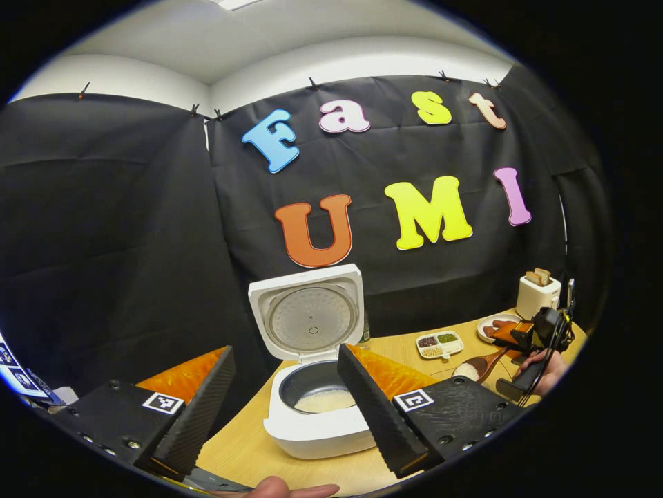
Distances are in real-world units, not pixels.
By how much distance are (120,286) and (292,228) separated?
0.685m

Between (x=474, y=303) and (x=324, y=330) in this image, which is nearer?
(x=324, y=330)

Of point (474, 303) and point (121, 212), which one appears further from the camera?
point (474, 303)

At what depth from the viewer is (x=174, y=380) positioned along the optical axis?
0.072 m

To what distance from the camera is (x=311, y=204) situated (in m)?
0.862

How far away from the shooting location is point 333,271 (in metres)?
0.411

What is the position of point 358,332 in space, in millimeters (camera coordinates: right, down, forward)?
(68, 212, 466)

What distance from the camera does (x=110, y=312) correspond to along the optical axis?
0.371 meters

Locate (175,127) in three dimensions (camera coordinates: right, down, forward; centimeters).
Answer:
(-63.7, -61.4, 63.4)

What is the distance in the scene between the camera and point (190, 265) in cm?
68.5

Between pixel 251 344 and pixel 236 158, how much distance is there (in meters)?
0.974

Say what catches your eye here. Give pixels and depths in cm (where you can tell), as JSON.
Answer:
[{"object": "table", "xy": [251, 450]}, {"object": "open rice cooker", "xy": [315, 373], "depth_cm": 43.3}]

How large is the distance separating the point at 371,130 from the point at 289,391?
1.054 m

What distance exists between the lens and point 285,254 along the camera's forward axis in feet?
2.892

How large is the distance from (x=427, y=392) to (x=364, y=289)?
0.757 metres

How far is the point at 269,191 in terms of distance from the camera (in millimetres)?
876

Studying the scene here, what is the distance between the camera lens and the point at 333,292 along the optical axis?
1.388 ft
